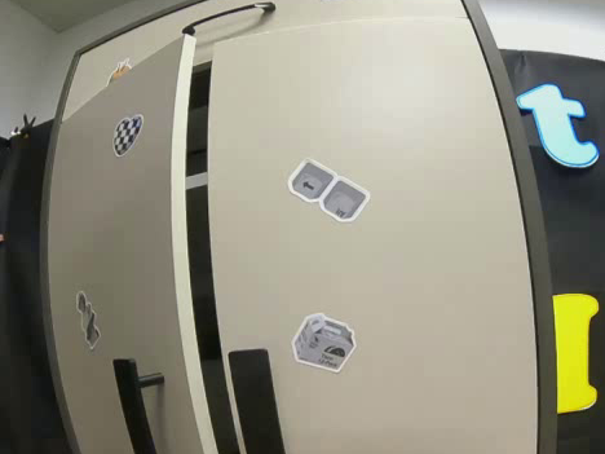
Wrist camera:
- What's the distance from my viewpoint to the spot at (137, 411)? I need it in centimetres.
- 28.1 centimetres.
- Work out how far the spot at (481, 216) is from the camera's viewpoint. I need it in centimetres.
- 31.6 centimetres.
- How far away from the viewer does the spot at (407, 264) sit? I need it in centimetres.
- 32.4 centimetres.
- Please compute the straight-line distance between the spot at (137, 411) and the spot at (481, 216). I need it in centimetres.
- 33.2 centimetres.
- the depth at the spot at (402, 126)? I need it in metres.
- 0.349 metres.
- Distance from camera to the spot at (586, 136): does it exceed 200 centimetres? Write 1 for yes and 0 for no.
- 0
